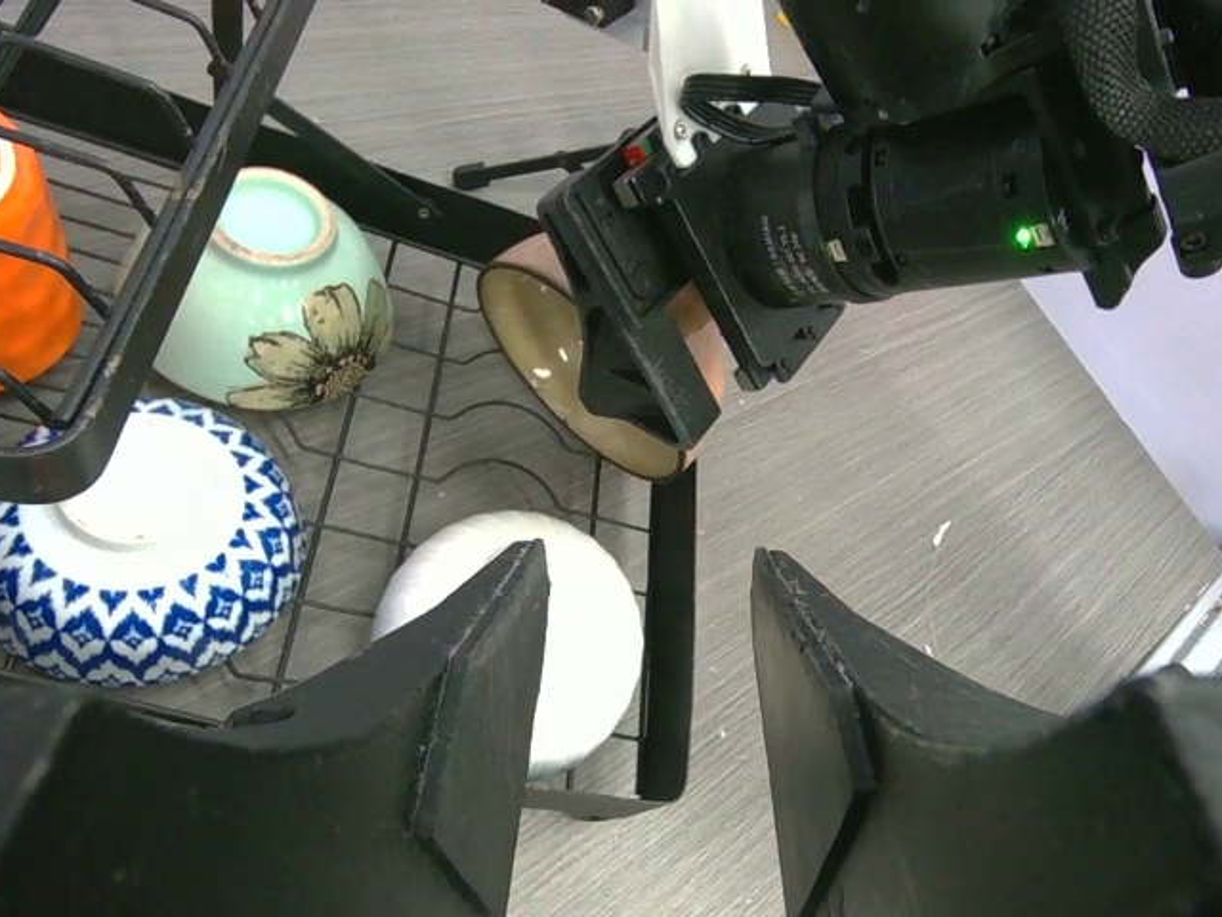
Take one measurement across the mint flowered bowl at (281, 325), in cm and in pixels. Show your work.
True span ≈ 9.7 cm
Opposite edges: (246, 408), (336, 207)
Span in the image = √((336 - 246)² + (408 - 207)²) = 220 px
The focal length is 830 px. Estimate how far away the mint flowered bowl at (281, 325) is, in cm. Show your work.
Distance from the camera = focal length · true span / span in the image = 830 · 9.7 / 220 = 36.6 cm
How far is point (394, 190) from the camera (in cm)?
41.5
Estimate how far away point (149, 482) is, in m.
0.286
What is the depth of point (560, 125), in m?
0.589
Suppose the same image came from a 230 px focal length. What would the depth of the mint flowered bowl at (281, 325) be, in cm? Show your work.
Distance from the camera = focal length · true span / span in the image = 230 · 9.7 / 220 = 10.1 cm
